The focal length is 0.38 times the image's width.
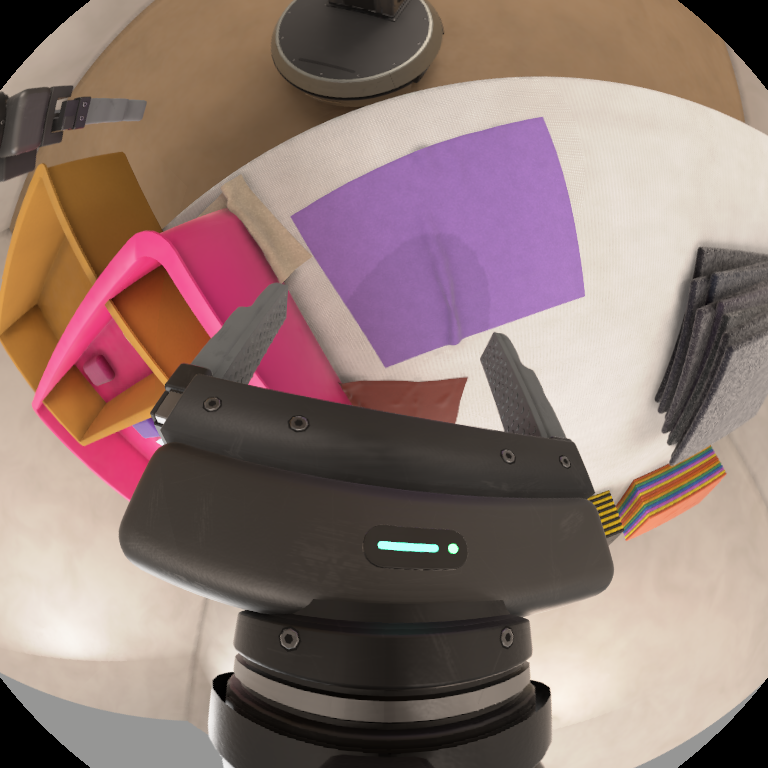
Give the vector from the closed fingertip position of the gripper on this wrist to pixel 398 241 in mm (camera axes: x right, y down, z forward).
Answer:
(19, -196, 279)

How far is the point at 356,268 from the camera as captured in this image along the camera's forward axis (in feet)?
1.510

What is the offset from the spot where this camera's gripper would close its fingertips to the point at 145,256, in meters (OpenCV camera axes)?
(-0.272, -0.111, 0.079)

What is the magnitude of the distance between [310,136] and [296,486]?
0.477 meters

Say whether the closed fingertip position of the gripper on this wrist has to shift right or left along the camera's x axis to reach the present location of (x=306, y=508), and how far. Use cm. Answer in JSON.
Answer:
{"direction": "left", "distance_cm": 1.7}

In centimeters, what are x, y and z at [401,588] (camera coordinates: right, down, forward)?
(0.3, 3.3, 3.9)

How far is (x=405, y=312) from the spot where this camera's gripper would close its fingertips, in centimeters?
37.8

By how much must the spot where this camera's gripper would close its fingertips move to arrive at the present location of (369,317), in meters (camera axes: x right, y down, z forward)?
(-0.030, -0.089, 0.373)

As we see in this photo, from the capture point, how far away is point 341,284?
1.573ft

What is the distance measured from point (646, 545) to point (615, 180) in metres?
2.249

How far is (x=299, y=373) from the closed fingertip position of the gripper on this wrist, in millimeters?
340

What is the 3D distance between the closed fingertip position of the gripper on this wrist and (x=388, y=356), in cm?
42.9

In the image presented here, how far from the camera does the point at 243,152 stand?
82.3 cm

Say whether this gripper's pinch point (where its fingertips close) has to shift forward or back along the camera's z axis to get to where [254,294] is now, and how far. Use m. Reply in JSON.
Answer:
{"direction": "forward", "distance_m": 0.229}

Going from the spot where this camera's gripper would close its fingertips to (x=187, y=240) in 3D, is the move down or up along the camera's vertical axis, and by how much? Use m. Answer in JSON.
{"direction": "up", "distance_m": 0.135}

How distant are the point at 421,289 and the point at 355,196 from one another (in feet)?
0.634

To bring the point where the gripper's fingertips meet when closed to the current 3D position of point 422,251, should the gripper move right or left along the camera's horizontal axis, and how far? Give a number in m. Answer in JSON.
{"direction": "right", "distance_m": 0.059}

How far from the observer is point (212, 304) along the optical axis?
0.955ft

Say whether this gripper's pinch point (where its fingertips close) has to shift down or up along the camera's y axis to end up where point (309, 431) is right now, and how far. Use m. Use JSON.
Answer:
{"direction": "down", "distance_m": 0.042}

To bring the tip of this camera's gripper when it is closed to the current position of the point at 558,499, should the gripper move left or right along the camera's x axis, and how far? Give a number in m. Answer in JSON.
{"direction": "right", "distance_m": 0.040}
